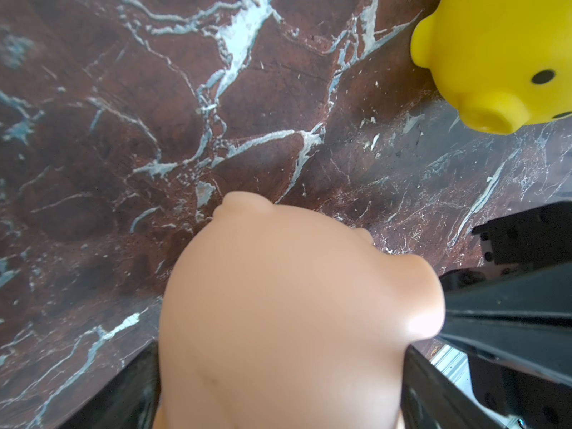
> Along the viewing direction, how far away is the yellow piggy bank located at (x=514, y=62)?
Close to 12.2cm.
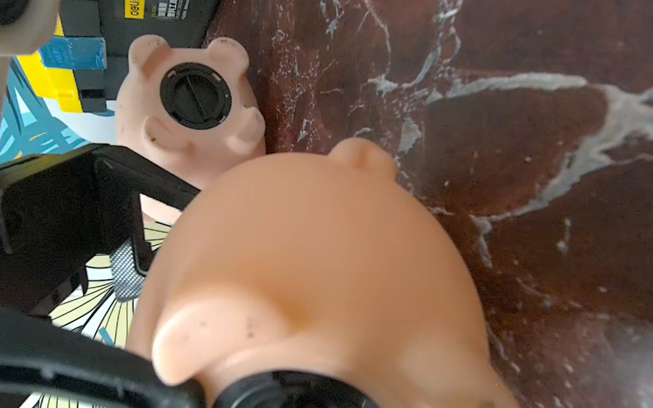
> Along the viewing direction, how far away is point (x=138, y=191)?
Close to 16.6cm.
